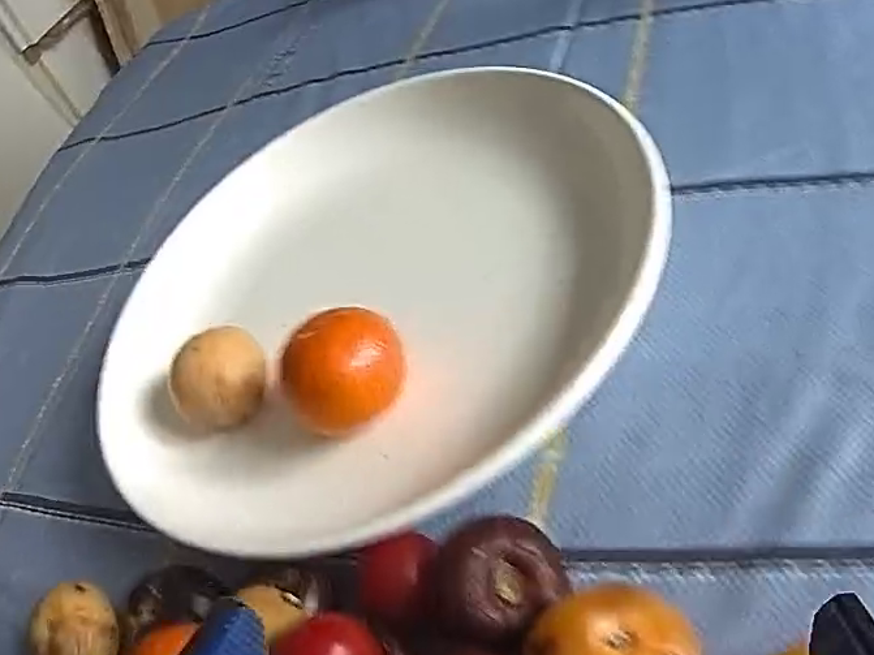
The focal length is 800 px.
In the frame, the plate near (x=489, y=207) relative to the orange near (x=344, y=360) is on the right.
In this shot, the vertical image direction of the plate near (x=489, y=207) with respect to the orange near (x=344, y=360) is up.
